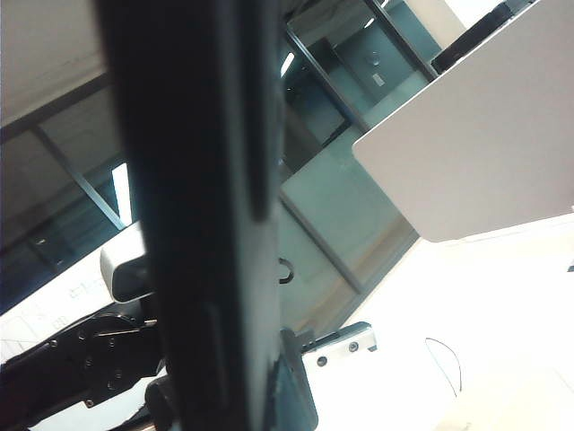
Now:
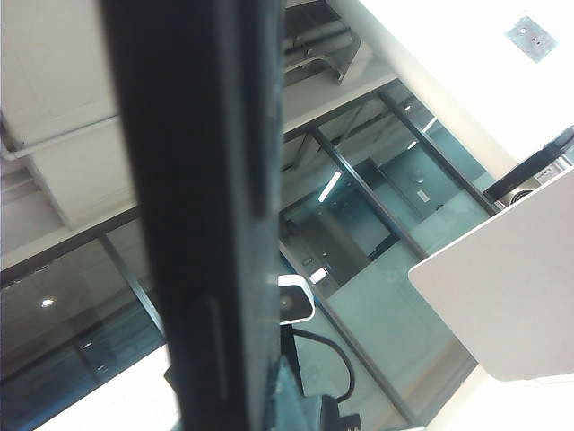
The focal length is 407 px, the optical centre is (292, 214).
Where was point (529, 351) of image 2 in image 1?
[459, 213]
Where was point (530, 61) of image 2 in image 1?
out of view
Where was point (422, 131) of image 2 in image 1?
[380, 6]
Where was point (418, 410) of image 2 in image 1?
[364, 280]
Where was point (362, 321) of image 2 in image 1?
[316, 206]
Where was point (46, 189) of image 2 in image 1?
out of view
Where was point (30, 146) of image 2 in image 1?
out of view
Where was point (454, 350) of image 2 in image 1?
[400, 228]
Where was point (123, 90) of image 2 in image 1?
on the gripper
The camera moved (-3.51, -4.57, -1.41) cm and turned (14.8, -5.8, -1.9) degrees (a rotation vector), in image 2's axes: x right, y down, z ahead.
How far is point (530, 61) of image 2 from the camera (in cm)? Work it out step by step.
Match in image 1: out of view, so can't triangulate
Estimated depth ≈ 236.0 cm
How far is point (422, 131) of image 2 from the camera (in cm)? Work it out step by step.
Match in image 1: (380, 6)
Lens distortion: small
Corrected for the turn = (380, 6) rotated by (-14.8, 5.8, 1.9) degrees = (419, 125)
Shift in y = 125 - 131 = -6 px, too small to triangulate
Estimated depth ≈ 387.5 cm
